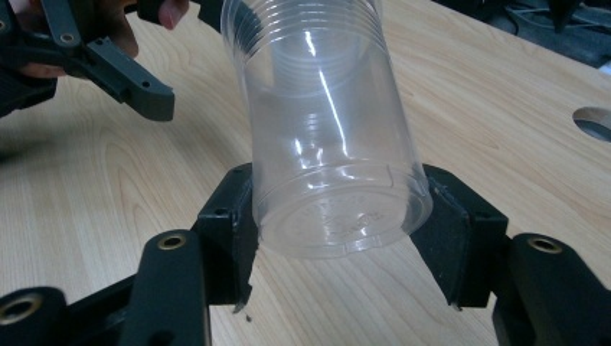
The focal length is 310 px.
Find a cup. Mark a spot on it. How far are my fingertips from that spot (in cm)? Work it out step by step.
Where the fingertips would meet: at (329, 190), depth ~ 11.2 cm
Cup: at (342, 198), depth ~ 7.4 cm
Forward = object depth - fingertip depth = 7.4 - 11.2 = -3.8 cm
Right of the fingertips ~ 0.0 cm
Down from the fingertips ~ 0.0 cm
Total distance = sqrt(forward**2 + right**2 + down**2) = sqrt((-3.8)**2 + 0.0**2 + 0.0**2) = 3.8 cm
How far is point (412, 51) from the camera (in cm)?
38.6
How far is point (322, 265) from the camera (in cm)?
21.9
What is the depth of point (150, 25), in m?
0.46
